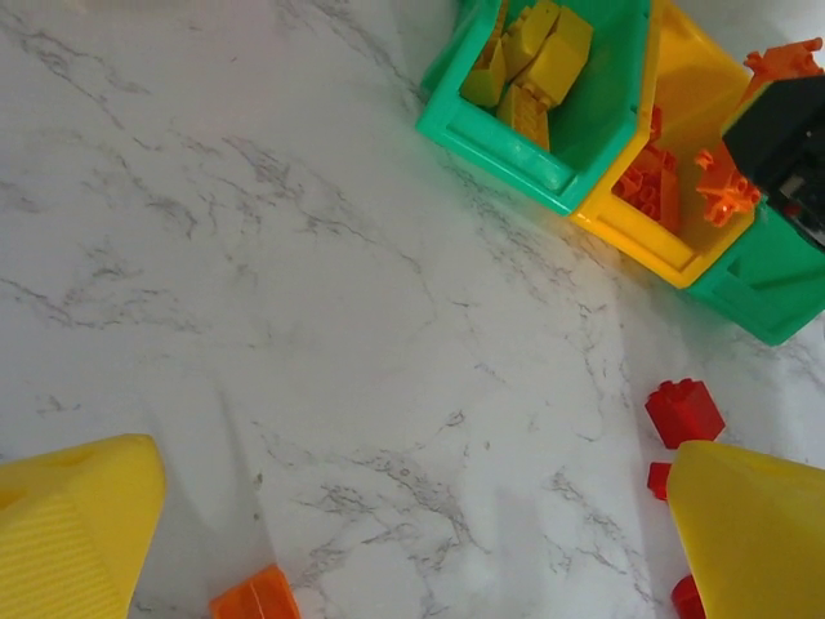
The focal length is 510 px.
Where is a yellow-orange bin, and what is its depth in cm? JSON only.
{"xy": [698, 83], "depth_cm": 40.8}
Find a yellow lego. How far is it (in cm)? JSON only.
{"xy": [548, 78], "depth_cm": 35.1}
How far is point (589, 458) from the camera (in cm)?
34.0
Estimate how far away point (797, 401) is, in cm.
47.4
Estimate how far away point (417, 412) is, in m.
0.289
